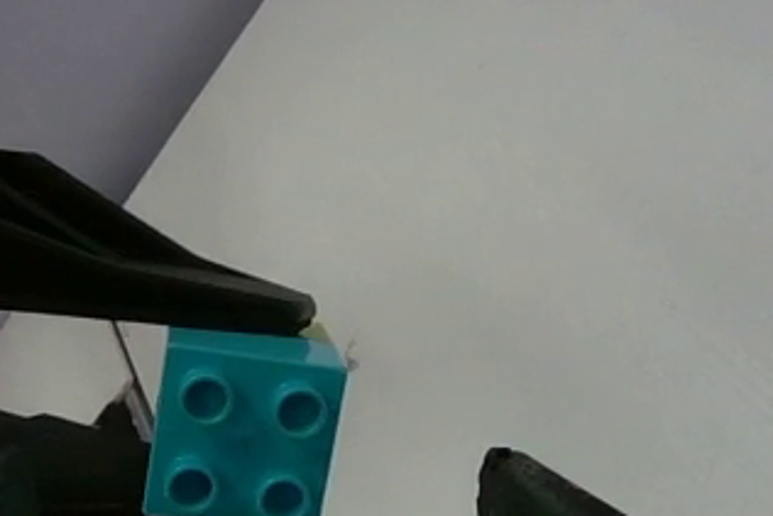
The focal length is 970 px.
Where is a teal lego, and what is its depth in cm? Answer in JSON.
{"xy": [248, 399], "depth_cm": 16.5}
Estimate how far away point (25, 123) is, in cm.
72.0
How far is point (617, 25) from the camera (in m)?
0.434
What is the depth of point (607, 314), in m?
0.395
